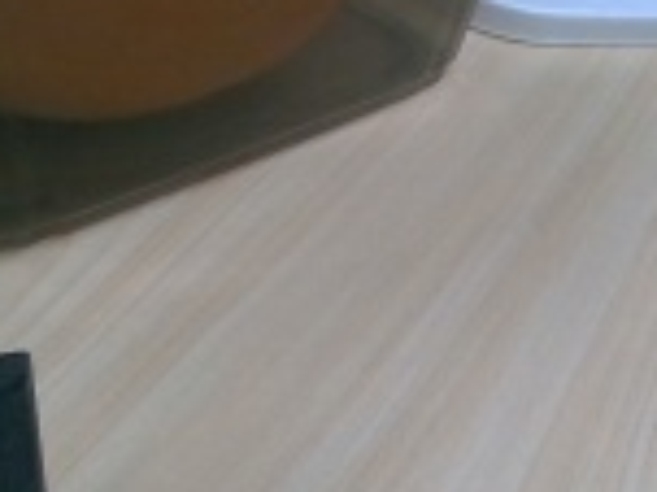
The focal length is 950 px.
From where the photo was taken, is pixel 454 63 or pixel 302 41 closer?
pixel 302 41

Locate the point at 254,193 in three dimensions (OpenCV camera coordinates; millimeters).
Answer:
(-20, -14, 271)

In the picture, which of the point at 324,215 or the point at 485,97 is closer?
the point at 324,215

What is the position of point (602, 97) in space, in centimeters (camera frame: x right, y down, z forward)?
(9.9, -5.3, 33.7)

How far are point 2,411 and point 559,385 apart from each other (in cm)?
17.1

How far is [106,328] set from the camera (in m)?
0.226

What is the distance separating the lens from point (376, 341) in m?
0.233

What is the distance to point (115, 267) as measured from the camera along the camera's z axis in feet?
0.790

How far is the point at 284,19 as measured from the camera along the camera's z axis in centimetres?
25.5

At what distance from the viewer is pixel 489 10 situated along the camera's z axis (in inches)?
14.00

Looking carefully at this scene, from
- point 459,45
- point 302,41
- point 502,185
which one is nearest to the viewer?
point 302,41

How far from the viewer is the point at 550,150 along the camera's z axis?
0.308 metres

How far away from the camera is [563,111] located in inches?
12.87

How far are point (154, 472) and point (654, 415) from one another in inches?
4.75

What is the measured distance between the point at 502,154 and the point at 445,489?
0.132 metres

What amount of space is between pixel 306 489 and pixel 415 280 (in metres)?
0.074

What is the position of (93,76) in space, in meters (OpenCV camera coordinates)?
(-0.053, -0.039, 0.226)

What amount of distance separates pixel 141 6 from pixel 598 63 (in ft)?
0.643

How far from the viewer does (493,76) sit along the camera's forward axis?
13.27 inches

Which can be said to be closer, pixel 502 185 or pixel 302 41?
pixel 302 41

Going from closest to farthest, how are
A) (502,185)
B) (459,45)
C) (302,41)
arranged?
(302,41) → (502,185) → (459,45)

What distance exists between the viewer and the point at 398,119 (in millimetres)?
308

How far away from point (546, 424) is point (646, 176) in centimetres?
11.8
